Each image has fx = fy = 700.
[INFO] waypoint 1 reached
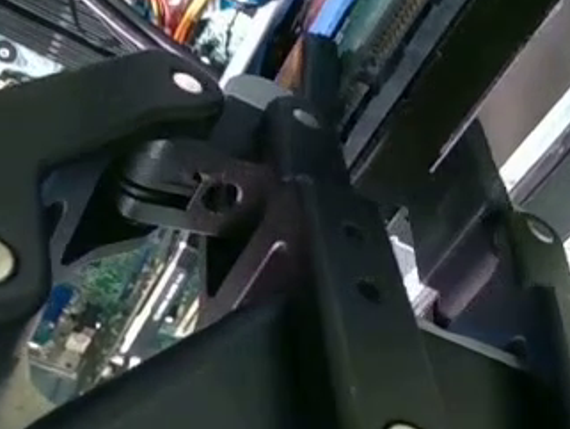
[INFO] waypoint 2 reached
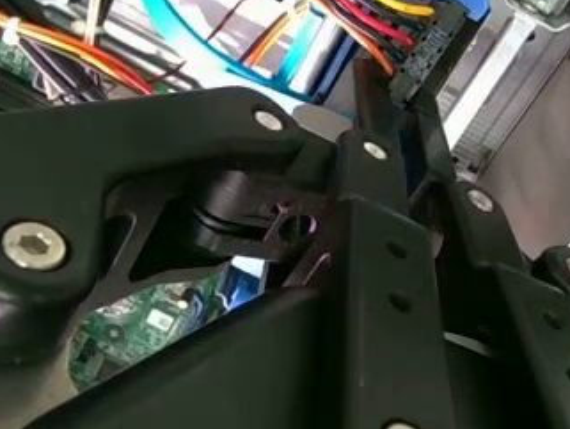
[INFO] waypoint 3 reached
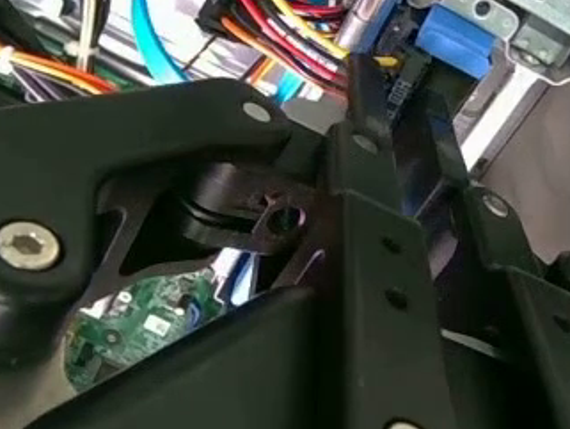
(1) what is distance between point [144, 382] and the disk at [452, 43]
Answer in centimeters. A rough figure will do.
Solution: 11
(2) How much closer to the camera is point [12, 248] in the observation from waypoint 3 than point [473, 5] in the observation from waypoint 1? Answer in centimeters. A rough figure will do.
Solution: 5
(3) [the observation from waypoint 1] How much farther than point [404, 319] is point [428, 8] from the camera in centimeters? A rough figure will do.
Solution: 5
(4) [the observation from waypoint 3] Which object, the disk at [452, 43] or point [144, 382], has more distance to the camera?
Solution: disk at [452, 43]
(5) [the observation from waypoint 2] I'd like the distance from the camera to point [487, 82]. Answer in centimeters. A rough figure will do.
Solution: 16
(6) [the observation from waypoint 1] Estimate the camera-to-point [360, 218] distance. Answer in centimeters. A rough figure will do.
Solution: 9
